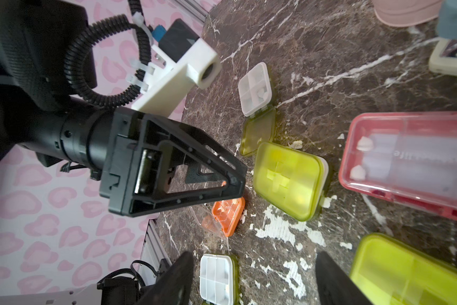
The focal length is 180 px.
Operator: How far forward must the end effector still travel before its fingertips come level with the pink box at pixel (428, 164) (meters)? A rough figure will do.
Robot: Close to 0.05 m.
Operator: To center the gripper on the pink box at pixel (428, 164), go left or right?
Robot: For the pink box at pixel (428, 164), it's right.
